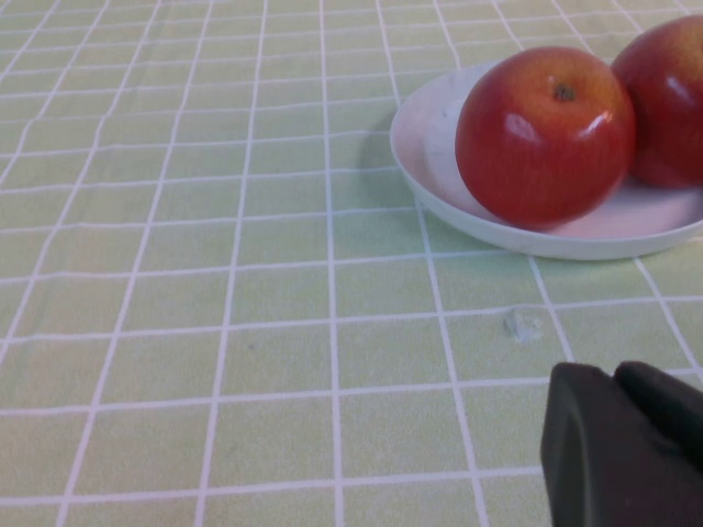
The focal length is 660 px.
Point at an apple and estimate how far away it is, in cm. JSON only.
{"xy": [545, 139], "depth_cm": 27.9}
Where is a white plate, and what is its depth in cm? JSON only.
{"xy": [645, 220], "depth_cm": 33.2}
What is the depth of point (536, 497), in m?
0.229
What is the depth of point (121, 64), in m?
0.505
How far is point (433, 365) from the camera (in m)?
0.274
